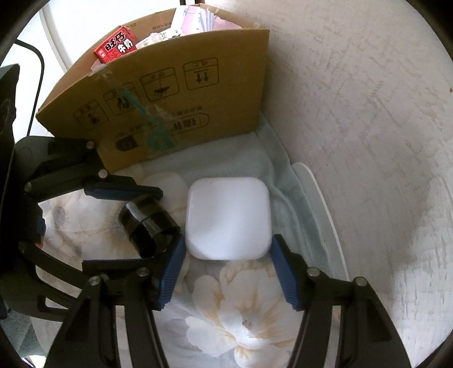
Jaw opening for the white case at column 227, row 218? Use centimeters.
5.9 cm

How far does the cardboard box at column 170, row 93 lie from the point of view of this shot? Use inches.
4.1 in

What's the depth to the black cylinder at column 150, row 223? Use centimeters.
10.3 cm

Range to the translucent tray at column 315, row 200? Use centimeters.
11.3 cm

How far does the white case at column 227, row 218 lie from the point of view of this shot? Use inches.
4.7 in

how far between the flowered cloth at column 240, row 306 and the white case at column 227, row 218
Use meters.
0.066 m

